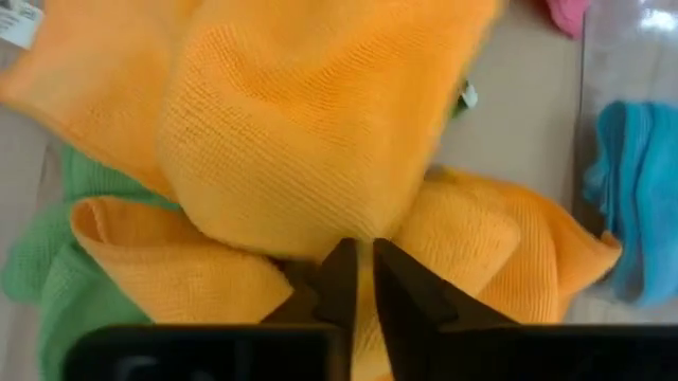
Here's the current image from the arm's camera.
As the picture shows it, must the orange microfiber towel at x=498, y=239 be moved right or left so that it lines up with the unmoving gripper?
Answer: Left.
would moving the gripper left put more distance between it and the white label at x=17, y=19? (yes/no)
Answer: No.
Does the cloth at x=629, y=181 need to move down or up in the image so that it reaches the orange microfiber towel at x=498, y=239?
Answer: Down.
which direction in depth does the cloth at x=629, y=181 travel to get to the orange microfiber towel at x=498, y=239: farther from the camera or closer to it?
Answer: Closer.
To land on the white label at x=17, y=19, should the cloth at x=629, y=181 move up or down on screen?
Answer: Up.
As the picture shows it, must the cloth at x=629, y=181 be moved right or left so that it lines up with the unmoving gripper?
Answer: Left.
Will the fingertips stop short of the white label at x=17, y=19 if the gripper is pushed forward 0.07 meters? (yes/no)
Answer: Yes.
